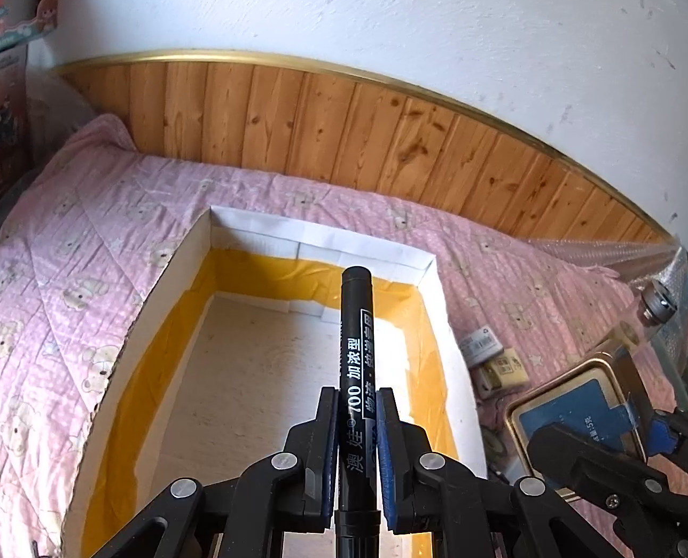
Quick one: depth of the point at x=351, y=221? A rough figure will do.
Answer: 55 cm
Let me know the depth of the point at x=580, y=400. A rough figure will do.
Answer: 8 cm
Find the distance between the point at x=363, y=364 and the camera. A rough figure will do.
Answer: 12 cm
